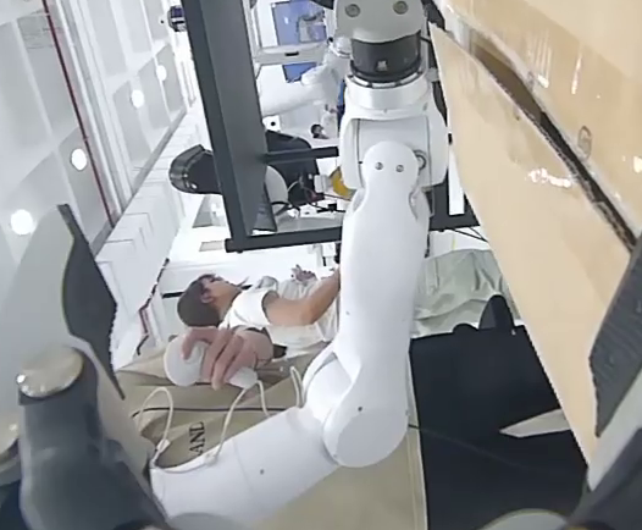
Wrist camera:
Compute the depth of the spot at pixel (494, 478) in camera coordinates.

99.8 cm

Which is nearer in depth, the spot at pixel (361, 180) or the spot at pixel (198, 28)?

the spot at pixel (361, 180)

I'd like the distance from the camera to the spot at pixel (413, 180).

52.6 cm

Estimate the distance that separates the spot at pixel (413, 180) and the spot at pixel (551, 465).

69.2 cm

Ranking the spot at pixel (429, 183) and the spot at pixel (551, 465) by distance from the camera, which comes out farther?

the spot at pixel (551, 465)

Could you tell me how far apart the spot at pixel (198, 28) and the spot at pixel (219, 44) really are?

6.8 cm

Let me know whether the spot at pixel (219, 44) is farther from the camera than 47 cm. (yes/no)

yes

